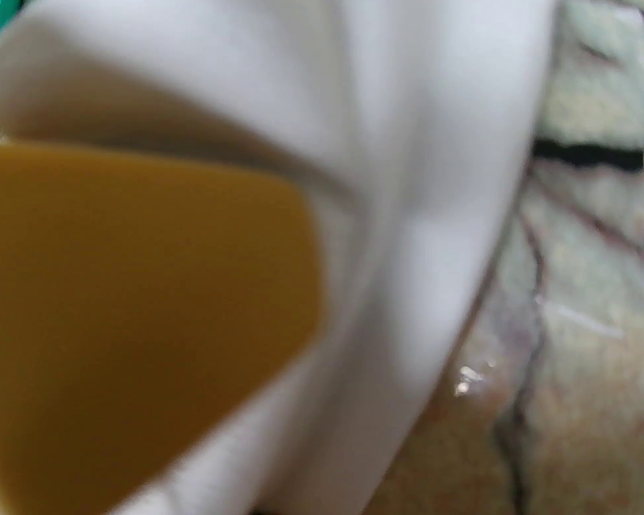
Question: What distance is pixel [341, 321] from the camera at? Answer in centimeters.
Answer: The depth is 6 cm.

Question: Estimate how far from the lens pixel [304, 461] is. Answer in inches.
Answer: I'd estimate 3 in.

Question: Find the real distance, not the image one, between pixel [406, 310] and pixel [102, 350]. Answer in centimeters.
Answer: Roughly 4 cm in a straight line.

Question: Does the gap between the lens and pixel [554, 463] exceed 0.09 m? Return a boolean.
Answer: False

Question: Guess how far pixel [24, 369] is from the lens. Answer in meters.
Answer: It's about 0.02 m away.

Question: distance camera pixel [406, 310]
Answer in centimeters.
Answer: Somewhere near 6 cm.

